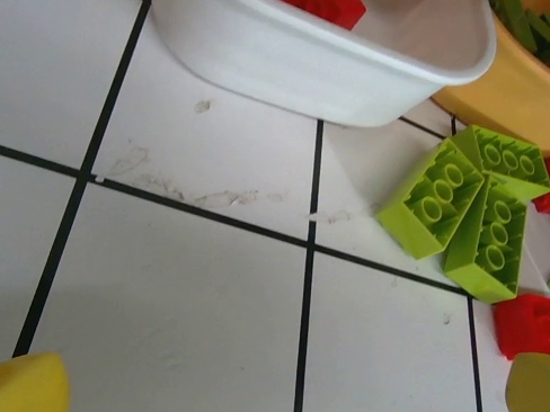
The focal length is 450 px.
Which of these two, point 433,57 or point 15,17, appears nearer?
point 15,17

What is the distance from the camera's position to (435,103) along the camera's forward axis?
0.290 m

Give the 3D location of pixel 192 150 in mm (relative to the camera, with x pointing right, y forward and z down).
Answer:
(-36, 194, -24)

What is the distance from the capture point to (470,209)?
0.783 feet

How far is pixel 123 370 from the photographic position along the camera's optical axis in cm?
14.8

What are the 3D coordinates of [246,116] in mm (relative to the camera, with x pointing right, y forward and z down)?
(-14, 214, -43)

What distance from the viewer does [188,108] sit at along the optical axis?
201 mm

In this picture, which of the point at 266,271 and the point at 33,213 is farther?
the point at 266,271

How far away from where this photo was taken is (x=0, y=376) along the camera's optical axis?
0.259 ft

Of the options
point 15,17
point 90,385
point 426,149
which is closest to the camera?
point 90,385

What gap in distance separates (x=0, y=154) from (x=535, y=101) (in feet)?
0.880

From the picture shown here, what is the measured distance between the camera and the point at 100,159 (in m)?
0.173

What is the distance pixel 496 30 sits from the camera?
22.7 centimetres

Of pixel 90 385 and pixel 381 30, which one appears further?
pixel 381 30

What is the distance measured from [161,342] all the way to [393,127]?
0.586ft

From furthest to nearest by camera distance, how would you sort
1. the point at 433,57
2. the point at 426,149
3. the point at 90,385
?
the point at 426,149, the point at 433,57, the point at 90,385

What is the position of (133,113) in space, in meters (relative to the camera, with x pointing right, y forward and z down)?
(-0.059, 0.187, -0.039)

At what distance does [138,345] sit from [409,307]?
0.422 feet

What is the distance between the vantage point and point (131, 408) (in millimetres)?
145

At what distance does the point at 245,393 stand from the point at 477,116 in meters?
0.221

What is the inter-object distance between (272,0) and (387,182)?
12.3 cm

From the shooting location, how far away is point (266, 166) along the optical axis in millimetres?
209
